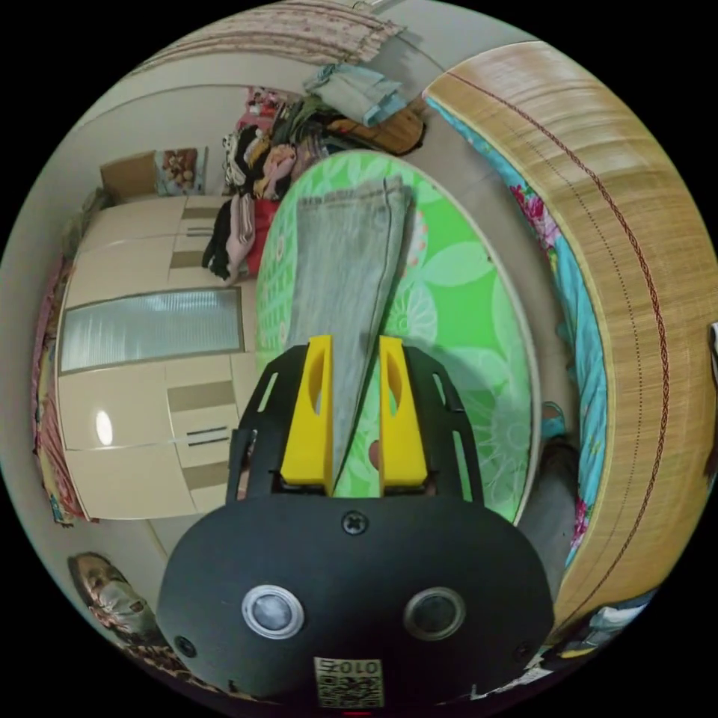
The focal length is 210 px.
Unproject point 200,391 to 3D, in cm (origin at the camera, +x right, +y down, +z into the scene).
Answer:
(-93.7, 14.4, 102.2)

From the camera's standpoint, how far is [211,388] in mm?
1060

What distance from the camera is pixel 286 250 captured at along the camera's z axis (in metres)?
0.448

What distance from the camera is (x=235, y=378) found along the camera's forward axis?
1.150 meters

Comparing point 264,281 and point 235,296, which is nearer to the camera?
point 264,281

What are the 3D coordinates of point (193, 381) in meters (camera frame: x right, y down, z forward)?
(-0.981, 0.082, 1.004)

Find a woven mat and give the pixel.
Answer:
(599,224)

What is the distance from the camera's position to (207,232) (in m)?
1.090

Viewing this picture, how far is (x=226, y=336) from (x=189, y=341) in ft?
0.779

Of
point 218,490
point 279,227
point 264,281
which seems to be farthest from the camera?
point 218,490

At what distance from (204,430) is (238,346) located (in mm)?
554

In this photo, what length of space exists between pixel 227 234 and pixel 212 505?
5.236 ft

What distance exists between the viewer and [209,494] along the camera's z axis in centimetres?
93.4

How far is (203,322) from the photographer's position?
107.2cm

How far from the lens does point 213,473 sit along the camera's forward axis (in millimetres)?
978

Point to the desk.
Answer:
(464, 314)

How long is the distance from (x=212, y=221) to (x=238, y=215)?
0.502 metres

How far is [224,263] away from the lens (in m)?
0.956
